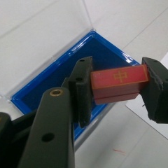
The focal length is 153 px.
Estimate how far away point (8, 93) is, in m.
0.181
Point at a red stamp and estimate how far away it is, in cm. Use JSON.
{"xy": [120, 85], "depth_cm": 7.8}
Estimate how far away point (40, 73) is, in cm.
17.4
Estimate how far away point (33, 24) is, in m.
0.226
